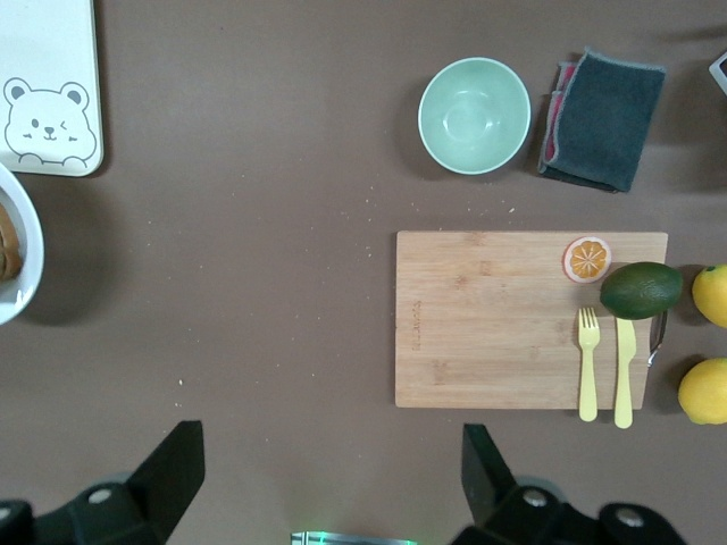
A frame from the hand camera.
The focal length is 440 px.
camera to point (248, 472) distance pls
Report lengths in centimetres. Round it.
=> 65 cm.
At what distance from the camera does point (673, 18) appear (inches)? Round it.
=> 19 in.
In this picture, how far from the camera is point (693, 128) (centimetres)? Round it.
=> 51 cm.
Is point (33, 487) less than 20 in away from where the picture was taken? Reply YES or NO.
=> NO.
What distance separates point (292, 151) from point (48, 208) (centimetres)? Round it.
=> 33 cm.
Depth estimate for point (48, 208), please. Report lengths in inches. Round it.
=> 22 in.
